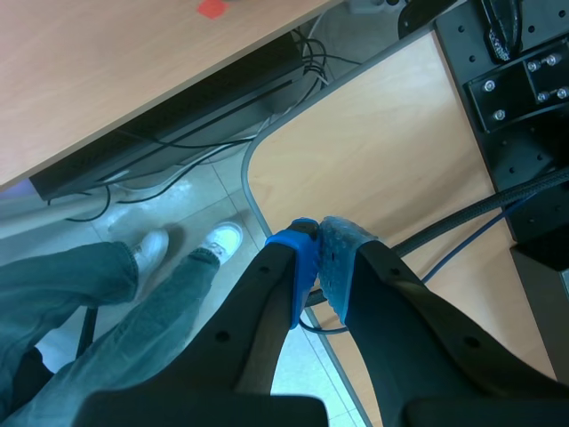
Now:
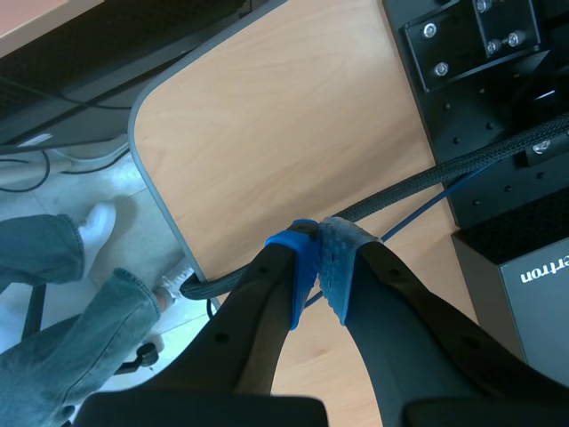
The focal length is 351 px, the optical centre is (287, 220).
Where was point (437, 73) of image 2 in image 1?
[496, 118]
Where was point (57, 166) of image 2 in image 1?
[115, 197]
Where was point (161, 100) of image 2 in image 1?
[270, 146]
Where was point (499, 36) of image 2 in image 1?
[547, 88]
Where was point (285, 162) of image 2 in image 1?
[370, 192]
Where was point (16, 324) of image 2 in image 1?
[70, 345]
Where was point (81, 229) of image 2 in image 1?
[137, 255]
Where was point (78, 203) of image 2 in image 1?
[131, 230]
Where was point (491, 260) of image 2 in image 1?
[552, 267]
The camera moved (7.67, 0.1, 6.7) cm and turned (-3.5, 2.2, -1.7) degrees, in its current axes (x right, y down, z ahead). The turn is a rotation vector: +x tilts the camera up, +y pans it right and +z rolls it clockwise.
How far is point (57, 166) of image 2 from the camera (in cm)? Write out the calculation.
In image 1: (115, 197)
Lens distortion: small
Corrected for the turn = (115, 197) rotated by (3.5, -2.2, 1.7) degrees = (98, 169)
Parallax in x = 98 - 57 = 41 px
Pixels from centre = 98 - 287 = -189 px
Depth = (focal length * move right - pixels from centre * move ahead) / parallax = (351 * 7.67 - (-189) * 6.7) / 41 = (2692.17 - (-1266.3)) / 41 = 3958.47 / 41 = 96.5 cm
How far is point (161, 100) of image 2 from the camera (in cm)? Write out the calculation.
In image 1: (270, 146)
Lens distortion: small
Corrected for the turn = (270, 146) rotated by (3.5, -2.2, 1.7) degrees = (259, 122)
Parallax in x = 259 - 161 = 98 px
Pixels from centre = 259 - 287 = -28 px
Depth = (focal length * move right - pixels from centre * move ahead) / parallax = (351 * 7.67 - (-28) * 6.7) / 98 = (2692.17 - (-187.6)) / 98 = 2879.77 / 98 = 29.4 cm
